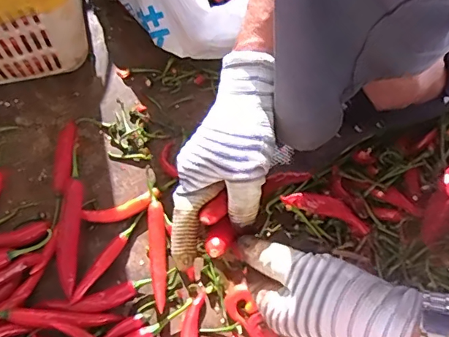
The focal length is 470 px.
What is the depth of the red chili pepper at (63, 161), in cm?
55.9
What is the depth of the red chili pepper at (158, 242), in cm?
52.1
